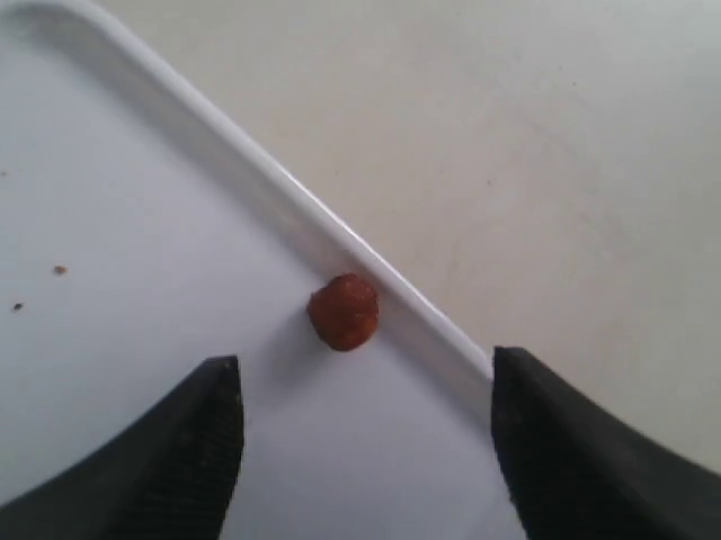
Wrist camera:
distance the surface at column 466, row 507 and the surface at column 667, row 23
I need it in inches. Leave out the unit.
8.4

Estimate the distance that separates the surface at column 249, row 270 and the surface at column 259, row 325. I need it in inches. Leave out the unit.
0.8

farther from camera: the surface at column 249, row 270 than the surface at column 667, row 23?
no

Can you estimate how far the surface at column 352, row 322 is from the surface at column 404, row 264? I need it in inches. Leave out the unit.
1.5

